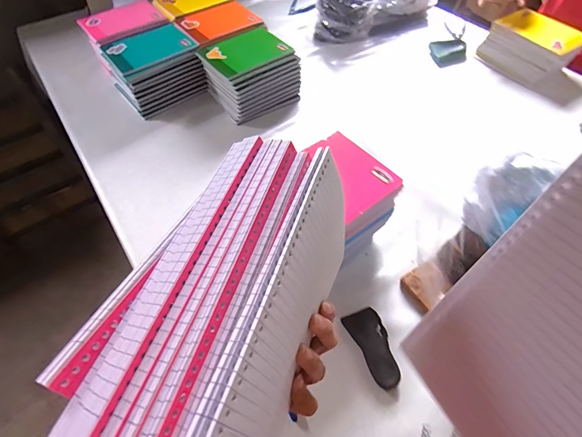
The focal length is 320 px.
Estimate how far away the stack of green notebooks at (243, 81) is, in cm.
84.4
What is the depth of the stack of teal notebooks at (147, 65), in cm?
85.9
